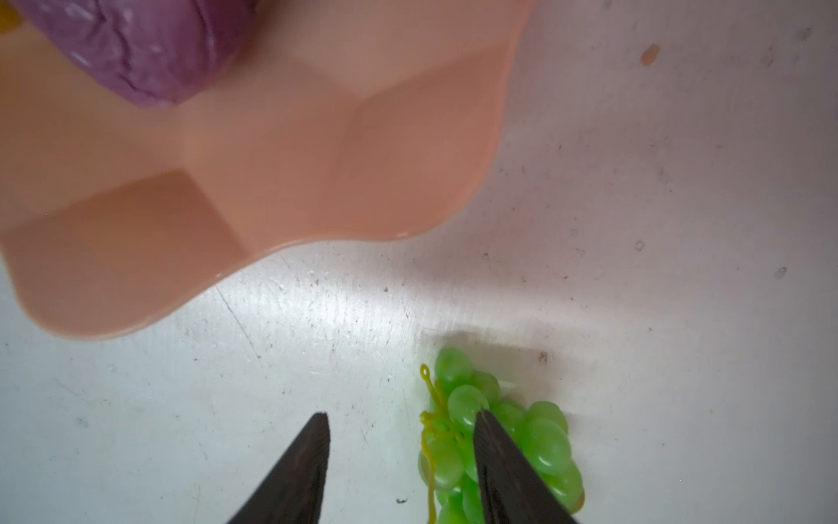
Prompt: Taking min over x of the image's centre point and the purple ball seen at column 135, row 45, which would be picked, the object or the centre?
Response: the object

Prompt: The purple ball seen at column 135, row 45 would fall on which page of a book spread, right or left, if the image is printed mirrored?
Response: right

